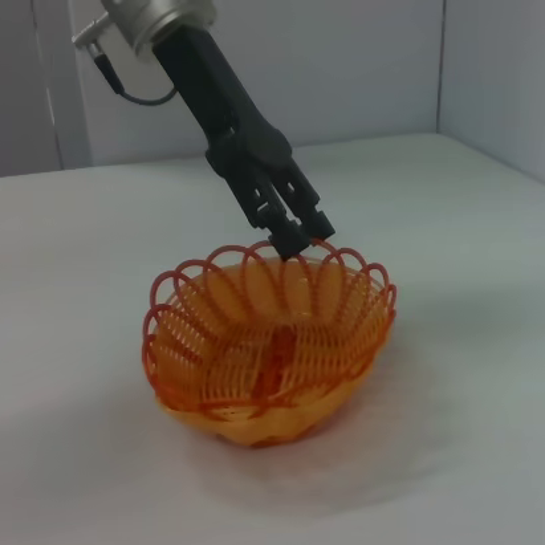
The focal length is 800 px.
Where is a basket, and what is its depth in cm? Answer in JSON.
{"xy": [259, 345], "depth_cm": 44.7}
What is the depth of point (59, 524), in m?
0.34
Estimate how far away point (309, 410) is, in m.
0.38
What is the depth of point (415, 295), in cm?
54.0
